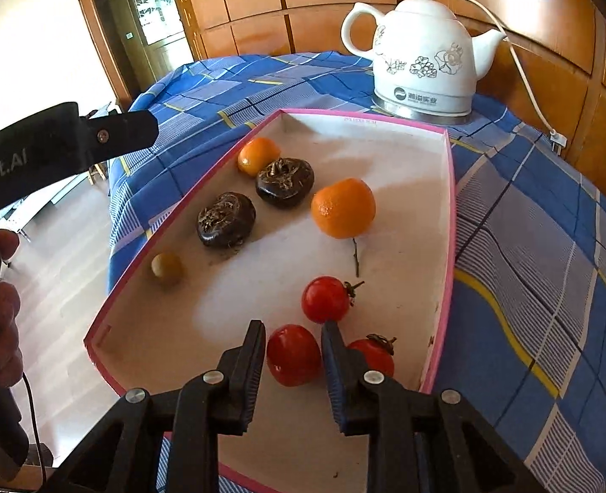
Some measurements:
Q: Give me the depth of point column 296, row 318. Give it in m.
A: 0.145 m.
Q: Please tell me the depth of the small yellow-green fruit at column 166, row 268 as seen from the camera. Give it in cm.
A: 15.5 cm.
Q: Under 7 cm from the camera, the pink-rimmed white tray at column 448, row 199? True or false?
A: False.
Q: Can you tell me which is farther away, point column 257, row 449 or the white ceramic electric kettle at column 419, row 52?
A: The white ceramic electric kettle at column 419, row 52.
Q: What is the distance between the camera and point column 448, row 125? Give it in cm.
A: 27.5 cm.
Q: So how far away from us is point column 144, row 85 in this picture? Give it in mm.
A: 2879 mm.
